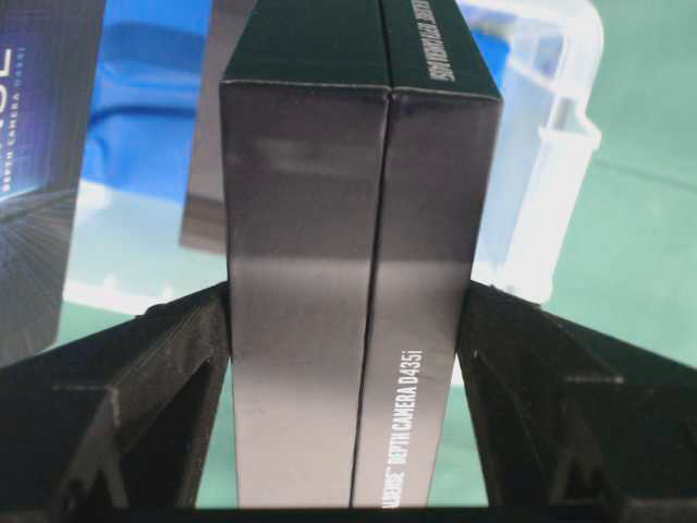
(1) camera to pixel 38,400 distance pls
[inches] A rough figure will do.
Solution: 4 inches.
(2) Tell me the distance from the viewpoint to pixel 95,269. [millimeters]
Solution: 440 millimeters.
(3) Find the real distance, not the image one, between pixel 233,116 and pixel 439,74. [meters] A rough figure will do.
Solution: 0.04 meters.
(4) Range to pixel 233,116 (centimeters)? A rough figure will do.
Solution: 11 centimeters.
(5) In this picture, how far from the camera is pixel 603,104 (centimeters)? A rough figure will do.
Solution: 46 centimeters.
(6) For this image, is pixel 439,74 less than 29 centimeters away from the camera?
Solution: Yes.
